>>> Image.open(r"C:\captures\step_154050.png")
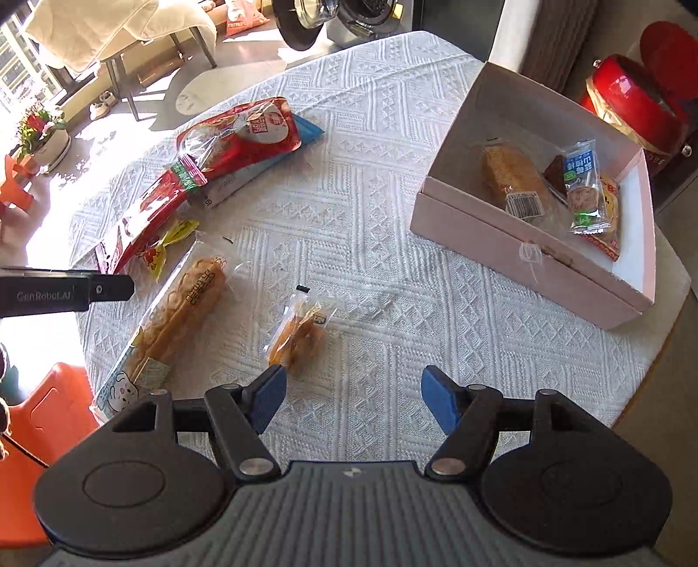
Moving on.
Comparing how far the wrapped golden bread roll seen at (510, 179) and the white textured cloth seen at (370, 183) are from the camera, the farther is the white textured cloth.
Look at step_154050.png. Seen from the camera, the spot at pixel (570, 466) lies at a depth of 4.9 centimeters.
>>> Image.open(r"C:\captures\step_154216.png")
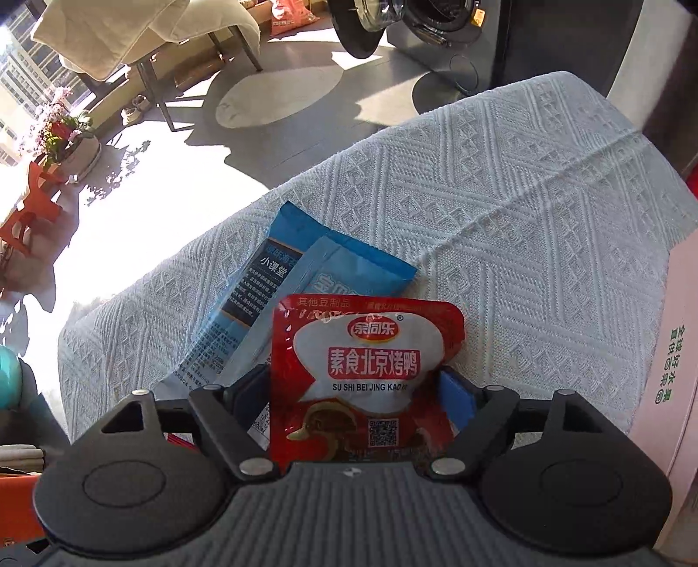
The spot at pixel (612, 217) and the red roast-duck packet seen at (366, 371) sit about 20.6 centimeters from each other.
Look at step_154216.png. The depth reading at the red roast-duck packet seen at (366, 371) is 12.1 centimeters.
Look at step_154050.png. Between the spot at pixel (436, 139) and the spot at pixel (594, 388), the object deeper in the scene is the spot at pixel (436, 139).
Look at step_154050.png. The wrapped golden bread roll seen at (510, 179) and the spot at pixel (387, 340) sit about 16.3 centimeters from each other.
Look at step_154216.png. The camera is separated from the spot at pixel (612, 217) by 17.4 centimeters.
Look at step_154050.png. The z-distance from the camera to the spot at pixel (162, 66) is 127.9 centimeters.
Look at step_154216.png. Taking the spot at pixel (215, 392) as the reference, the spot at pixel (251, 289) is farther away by 8.4 centimeters.
